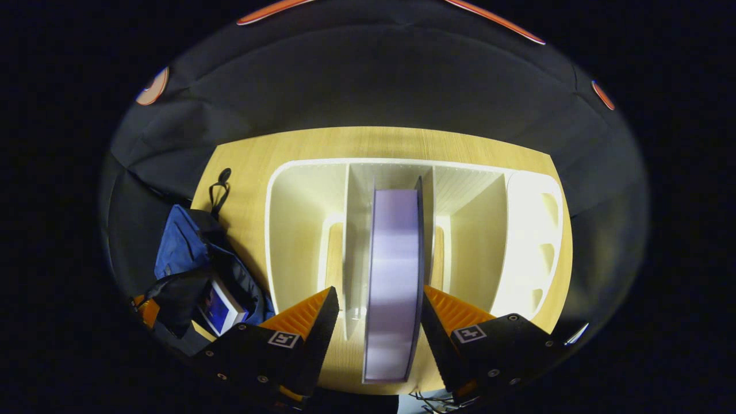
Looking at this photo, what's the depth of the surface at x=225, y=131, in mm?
367mm.
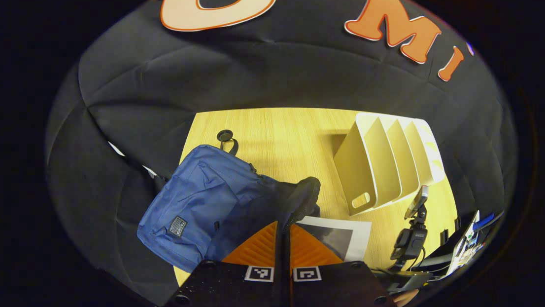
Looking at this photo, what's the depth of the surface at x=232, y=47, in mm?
321mm.
